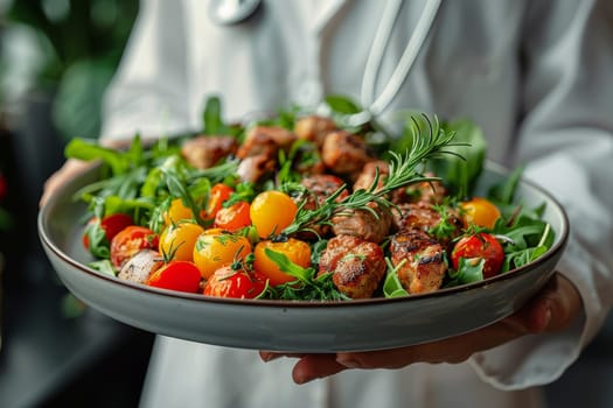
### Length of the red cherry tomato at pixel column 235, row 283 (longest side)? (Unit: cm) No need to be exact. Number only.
3

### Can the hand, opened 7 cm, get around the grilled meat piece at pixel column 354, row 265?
yes

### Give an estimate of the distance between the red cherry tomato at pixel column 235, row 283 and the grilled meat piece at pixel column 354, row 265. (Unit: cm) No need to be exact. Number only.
6

